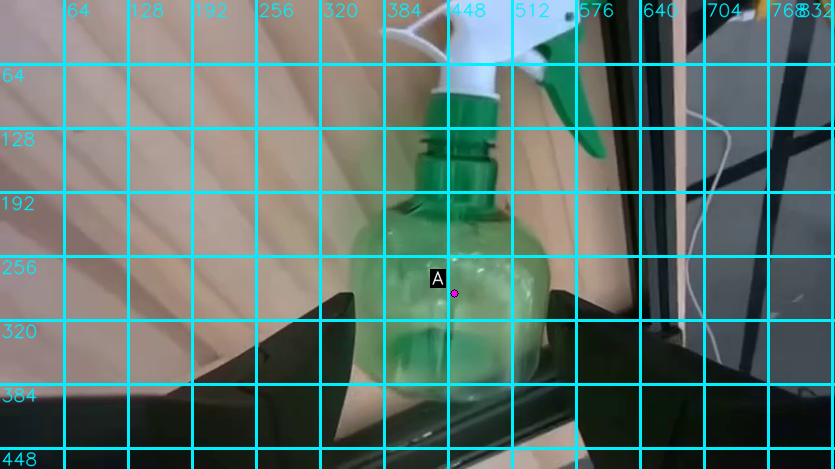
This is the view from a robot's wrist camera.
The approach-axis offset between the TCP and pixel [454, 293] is 2 inches.
